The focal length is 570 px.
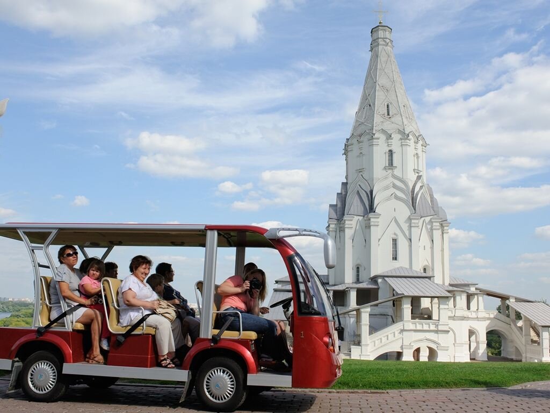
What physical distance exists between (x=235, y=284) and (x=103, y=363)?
7.49 ft

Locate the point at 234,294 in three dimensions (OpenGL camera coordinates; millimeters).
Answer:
(-593, -1310, -8523)

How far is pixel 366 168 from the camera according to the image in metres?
55.8

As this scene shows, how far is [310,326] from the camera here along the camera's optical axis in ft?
25.8

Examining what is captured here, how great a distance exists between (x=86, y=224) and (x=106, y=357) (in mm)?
2032

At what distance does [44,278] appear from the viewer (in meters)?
8.88

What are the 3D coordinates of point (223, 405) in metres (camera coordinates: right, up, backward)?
(-0.70, -2.70, -7.84)

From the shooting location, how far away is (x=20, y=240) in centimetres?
955

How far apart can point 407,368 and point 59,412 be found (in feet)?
26.8

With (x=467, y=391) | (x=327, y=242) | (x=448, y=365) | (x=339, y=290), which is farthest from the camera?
(x=339, y=290)

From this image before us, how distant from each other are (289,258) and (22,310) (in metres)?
4.46

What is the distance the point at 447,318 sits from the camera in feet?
134

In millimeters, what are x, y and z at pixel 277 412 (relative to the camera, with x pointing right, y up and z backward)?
(41, -2870, -8031)

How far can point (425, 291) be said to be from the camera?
42.0 meters

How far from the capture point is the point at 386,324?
49375 mm

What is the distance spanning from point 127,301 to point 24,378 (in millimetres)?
1986

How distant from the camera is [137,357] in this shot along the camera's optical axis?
8.29m

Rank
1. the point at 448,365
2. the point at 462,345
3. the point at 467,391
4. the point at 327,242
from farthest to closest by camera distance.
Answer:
the point at 462,345, the point at 448,365, the point at 467,391, the point at 327,242

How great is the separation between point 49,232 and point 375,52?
2137 inches

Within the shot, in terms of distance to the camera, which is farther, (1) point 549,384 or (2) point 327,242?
(1) point 549,384

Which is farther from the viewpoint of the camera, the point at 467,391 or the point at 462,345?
the point at 462,345

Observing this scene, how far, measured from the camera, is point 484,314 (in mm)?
46438

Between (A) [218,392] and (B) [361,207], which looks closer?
(A) [218,392]
